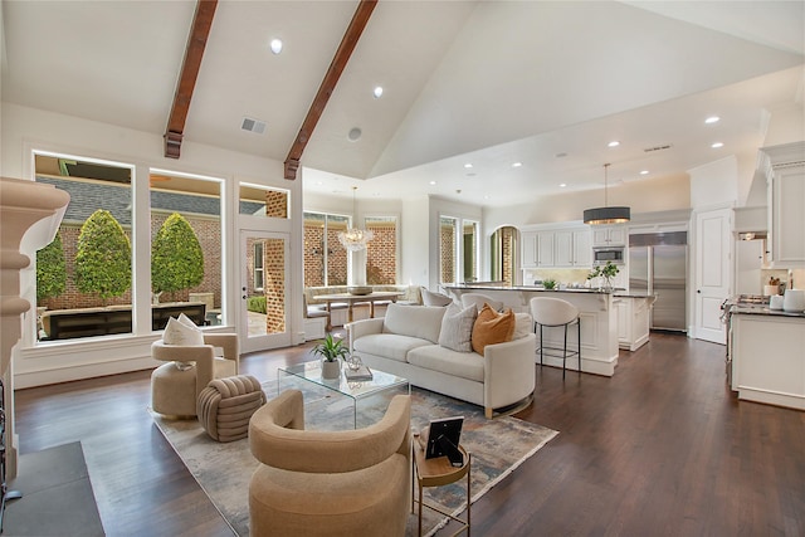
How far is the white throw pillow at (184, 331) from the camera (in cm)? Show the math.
Endpoints: (162, 336), (203, 336)
Real size ≈ 38.2 cm
Size in pixels = 203 - 162 = 41 px
Focal length ≈ 380 px
Distance = focal length × real size / size in pixels = 380 × 38.2 / 41 = 354.0 cm
